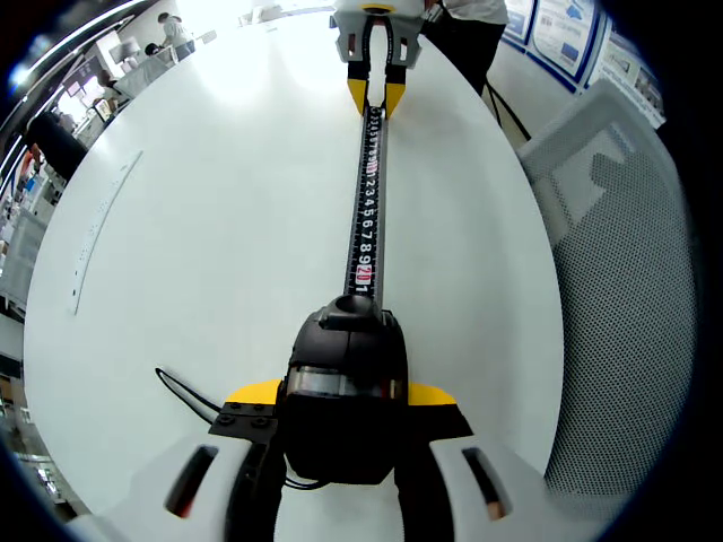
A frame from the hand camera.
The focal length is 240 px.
What distance separates the spot at pixel (x=471, y=318) from the spot at pixel (x=414, y=99)? Report lengths in mm. A rough figure will do. Return JSON.
Answer:
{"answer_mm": 285}
So is the tape measure at (x=345, y=395) further from the camera than 40mm, would you say? Return JSON.
Answer:
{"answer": true}
What's the camera's distance to the spot at pixel (x=501, y=104)? Report lengths in mm. A rough figure will do. Return JSON.
Answer:
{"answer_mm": 1421}
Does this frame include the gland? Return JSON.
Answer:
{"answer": false}
